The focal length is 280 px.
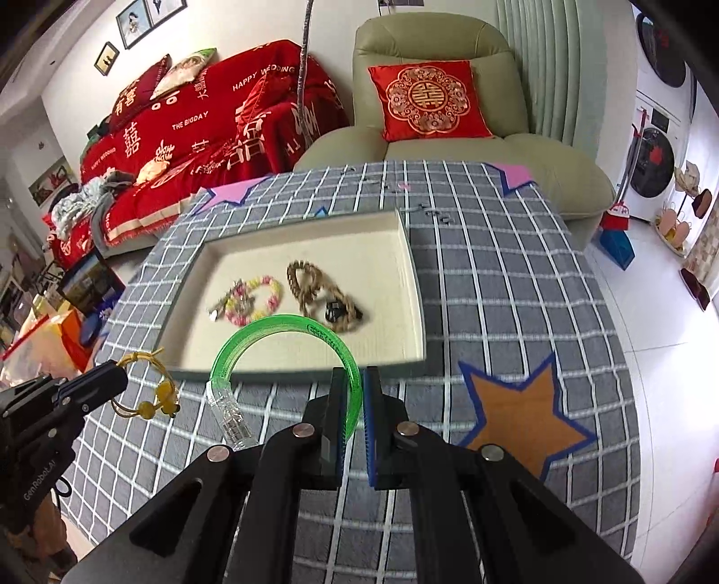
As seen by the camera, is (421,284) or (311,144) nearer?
(421,284)

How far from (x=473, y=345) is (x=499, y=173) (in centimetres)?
38.0

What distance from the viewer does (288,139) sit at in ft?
2.643

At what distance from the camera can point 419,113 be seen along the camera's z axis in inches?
30.83

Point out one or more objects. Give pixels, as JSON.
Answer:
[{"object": "green bangle", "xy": [287, 355]}, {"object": "tray", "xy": [411, 287]}]

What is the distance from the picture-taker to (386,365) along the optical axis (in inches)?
8.19

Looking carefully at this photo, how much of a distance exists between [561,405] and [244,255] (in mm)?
424

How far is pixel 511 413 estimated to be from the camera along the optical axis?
0.194 metres

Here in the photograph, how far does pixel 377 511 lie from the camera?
16.7 cm

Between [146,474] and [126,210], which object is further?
[126,210]

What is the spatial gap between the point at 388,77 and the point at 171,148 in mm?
1423

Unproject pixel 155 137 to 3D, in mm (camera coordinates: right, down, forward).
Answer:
(-1335, -1154, 1251)

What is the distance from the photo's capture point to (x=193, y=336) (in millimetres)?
297

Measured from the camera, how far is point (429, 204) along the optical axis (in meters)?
0.382

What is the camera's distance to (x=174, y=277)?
1.252 feet

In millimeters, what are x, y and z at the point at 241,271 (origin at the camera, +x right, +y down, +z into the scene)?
(-149, -48, 351)

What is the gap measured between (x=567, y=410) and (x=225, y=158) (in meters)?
1.275

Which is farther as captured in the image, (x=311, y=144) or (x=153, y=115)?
(x=153, y=115)
